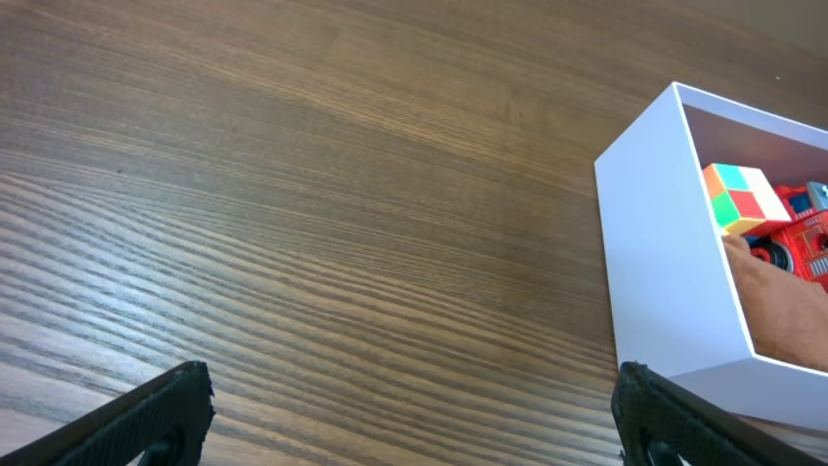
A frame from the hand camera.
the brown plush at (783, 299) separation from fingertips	26.2 cm
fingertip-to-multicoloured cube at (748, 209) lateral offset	Right by 24.3 cm
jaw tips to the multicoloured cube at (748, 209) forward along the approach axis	20.9 cm
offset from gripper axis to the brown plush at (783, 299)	Right by 21.6 cm, then down by 6.9 cm
